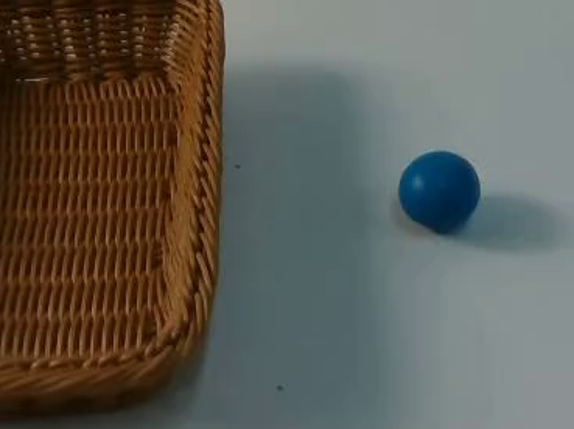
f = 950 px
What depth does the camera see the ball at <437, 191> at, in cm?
The ball at <437, 191> has a depth from the camera of 49.5 cm.
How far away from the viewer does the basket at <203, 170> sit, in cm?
The distance from the camera to the basket at <203, 170> is 46.6 cm.
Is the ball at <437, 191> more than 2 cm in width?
Yes
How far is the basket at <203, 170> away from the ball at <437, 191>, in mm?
The 3D distance between the basket at <203, 170> and the ball at <437, 191> comes to 123 mm.
